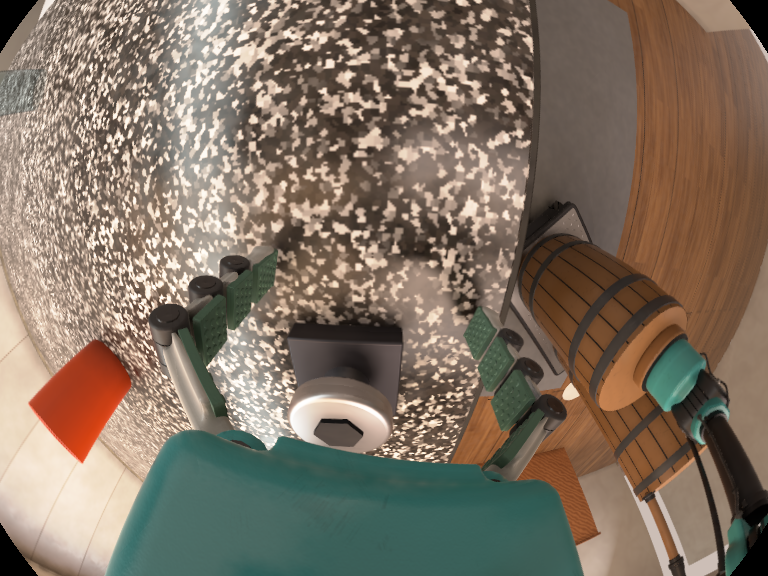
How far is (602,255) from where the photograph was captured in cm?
64.1

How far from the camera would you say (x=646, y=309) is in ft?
1.36

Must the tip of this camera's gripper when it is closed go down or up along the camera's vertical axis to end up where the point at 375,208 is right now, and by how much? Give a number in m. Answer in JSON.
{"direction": "up", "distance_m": 0.045}

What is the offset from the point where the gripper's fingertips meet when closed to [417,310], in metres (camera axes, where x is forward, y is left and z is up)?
(0.014, -0.024, -0.010)

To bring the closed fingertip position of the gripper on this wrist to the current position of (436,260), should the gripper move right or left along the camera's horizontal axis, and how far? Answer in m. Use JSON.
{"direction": "right", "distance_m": 0.033}

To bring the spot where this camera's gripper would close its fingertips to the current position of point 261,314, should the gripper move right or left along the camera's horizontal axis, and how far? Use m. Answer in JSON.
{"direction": "left", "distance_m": 0.077}

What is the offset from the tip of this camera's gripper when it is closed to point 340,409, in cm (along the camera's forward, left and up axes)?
(-2.5, 1.8, -5.6)

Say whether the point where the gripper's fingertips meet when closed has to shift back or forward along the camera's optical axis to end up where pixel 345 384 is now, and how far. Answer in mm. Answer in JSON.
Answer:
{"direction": "back", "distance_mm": 20}

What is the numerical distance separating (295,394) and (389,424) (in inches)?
2.08

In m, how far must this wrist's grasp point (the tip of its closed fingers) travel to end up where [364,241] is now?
0.03

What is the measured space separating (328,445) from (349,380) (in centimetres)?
5.1

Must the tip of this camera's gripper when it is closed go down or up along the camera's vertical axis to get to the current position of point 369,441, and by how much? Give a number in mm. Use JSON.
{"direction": "down", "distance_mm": 84}

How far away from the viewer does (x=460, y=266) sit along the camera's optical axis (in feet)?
0.49

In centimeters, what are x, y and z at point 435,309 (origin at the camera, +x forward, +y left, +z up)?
(16.3, -3.1, -1.3)

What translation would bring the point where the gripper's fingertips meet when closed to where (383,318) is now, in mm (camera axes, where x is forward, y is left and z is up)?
(17, -4, -15)

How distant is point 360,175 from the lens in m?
0.13

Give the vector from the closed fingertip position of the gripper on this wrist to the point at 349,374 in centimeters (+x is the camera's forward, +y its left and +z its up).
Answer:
(0.7, 1.7, -4.8)

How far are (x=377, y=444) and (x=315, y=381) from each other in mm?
53

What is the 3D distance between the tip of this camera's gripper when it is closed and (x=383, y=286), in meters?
0.009

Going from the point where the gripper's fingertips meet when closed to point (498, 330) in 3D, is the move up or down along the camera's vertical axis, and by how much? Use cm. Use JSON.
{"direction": "down", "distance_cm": 1.8}
